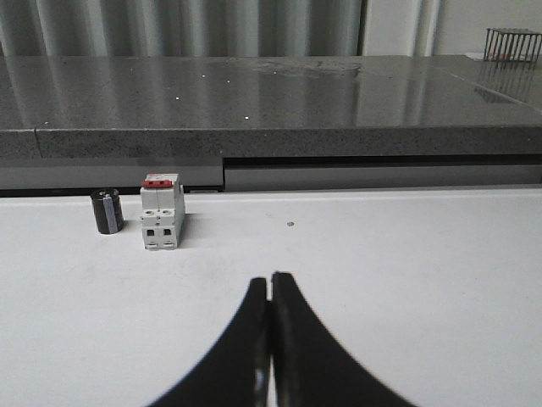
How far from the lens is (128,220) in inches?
20.30

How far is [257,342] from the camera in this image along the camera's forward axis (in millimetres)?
79

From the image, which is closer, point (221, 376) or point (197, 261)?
point (221, 376)

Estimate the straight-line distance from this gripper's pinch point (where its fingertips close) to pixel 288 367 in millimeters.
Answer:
42

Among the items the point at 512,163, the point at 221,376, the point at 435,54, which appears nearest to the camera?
the point at 221,376

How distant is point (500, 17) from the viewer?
1085 millimetres

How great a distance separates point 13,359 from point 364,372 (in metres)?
0.35

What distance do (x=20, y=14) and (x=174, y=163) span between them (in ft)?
2.51

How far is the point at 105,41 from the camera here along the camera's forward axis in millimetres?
1007

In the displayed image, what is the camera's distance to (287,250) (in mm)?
458

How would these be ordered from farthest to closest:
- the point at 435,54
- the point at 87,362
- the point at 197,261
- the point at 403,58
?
the point at 435,54
the point at 403,58
the point at 197,261
the point at 87,362

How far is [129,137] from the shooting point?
0.53 metres

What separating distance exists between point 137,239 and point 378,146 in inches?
12.63

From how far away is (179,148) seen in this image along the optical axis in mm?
537

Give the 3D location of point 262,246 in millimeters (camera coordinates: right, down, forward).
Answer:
(-6, 59, 465)

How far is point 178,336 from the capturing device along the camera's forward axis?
0.35 metres

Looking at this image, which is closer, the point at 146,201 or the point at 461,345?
the point at 461,345

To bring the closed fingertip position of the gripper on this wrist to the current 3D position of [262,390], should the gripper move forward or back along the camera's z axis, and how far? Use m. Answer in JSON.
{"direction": "back", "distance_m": 0.050}

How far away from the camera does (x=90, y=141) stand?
1.744ft

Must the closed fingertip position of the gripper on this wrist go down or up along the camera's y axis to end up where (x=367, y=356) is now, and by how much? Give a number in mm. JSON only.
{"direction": "down", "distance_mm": 95}

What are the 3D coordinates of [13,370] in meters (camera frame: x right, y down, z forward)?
(-0.193, 0.134, 0.318)

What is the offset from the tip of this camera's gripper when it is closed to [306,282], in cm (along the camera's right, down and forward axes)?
(3.4, 5.5, 29.2)

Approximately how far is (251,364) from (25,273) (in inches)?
16.95

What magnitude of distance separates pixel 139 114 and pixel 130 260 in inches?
9.13

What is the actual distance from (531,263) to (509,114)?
0.24 meters

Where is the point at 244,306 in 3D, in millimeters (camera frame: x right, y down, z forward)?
(-5, 25, 94)

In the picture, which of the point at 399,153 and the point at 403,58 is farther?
the point at 403,58
